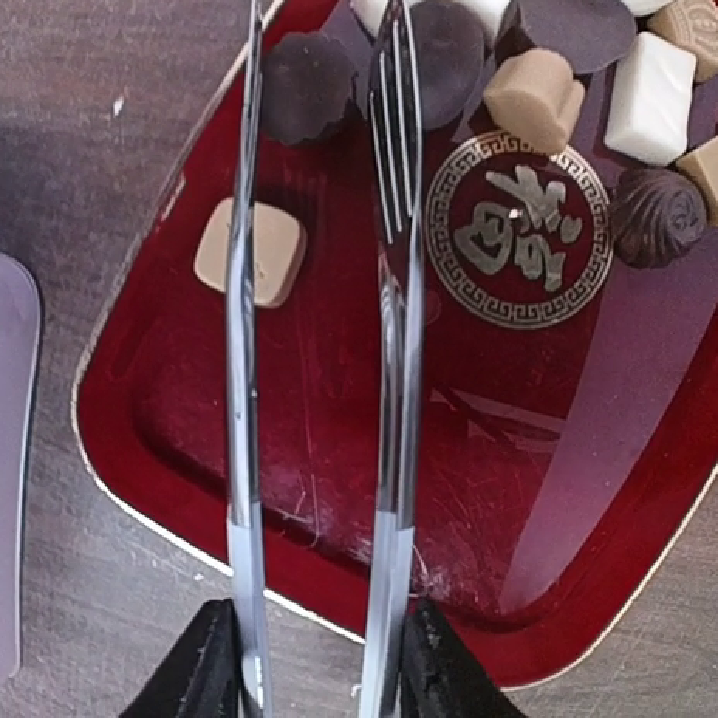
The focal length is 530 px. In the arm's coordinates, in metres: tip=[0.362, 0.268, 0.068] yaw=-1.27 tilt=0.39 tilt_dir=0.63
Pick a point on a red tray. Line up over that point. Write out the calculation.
Red tray: at (584, 415)
Going straight down, the gripper lands at: (343, 522)
Error right in the picture: about 0.069 m
Error up in the picture: about 0.030 m
Picture right, in the arm's axes = (cos(yaw), sin(yaw)) = (cos(-1.27), sin(-1.27)) = (0.296, -0.955)
Picture up, in the arm's axes = (-sin(yaw), cos(yaw)) = (0.955, 0.296)
Move = error right * picture right + error up * picture up = 0.069 * (0.296, -0.955) + 0.030 * (0.955, 0.296) = (0.049, -0.057) m
Target = tip + move = (0.362, 0.268) + (0.049, -0.057) = (0.411, 0.211) m
Length of the move = sqrt(0.049^2 + (-0.057)^2) = 0.075 m
Lined up already (within 0.02 m)? 0.075 >= 0.02, so no
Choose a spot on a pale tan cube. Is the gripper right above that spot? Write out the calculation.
Pale tan cube: at (280, 237)
Going straight down, the gripper lands at: (343, 522)
Error right in the picture: about -0.013 m
Error up in the picture: about 0.079 m
Picture right, in the arm's axes = (cos(yaw), sin(yaw)) = (cos(-1.27), sin(-1.27)) = (0.296, -0.955)
Picture up, in the arm's axes = (-sin(yaw), cos(yaw)) = (0.955, 0.296)
Move = error right * picture right + error up * picture up = -0.013 * (0.296, -0.955) + 0.079 * (0.955, 0.296) = (0.072, 0.036) m
Target = tip + move = (0.362, 0.268) + (0.072, 0.036) = (0.434, 0.304) m
Length of the move = sqrt(0.072^2 + 0.036^2) = 0.080 m
Lined up (within 0.02 m)? 0.080 >= 0.02, so no
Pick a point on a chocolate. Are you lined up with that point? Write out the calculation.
Chocolate: at (655, 208)
Going straight down, the gripper lands at: (343, 522)
Error right in the picture: about 0.084 m
Error up in the picture: about 0.086 m
Picture right, in the arm's axes = (cos(yaw), sin(yaw)) = (cos(-1.27), sin(-1.27)) = (0.296, -0.955)
Picture up, in the arm's axes = (-sin(yaw), cos(yaw)) = (0.955, 0.296)
Move = error right * picture right + error up * picture up = 0.084 * (0.296, -0.955) + 0.086 * (0.955, 0.296) = (0.107, -0.055) m
Target = tip + move = (0.362, 0.268) + (0.107, -0.055) = (0.469, 0.213) m
Length of the move = sqrt(0.107^2 + (-0.055)^2) = 0.120 m
Lined up (within 0.02 m)? 0.120 >= 0.02, so no
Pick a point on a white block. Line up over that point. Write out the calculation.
White block: at (652, 87)
Going straight down, the gripper lands at: (343, 522)
Error right in the picture: about 0.089 m
Error up in the picture: about 0.120 m
Picture right, in the arm's axes = (cos(yaw), sin(yaw)) = (cos(-1.27), sin(-1.27)) = (0.296, -0.955)
Picture up, in the arm's axes = (-sin(yaw), cos(yaw)) = (0.955, 0.296)
Move = error right * picture right + error up * picture up = 0.089 * (0.296, -0.955) + 0.120 * (0.955, 0.296) = (0.141, -0.049) m
Target = tip + move = (0.362, 0.268) + (0.141, -0.049) = (0.503, 0.219) m
Length of the move = sqrt(0.141^2 + (-0.049)^2) = 0.149 m
Lined up already (within 0.02 m)? 0.149 >= 0.02, so no
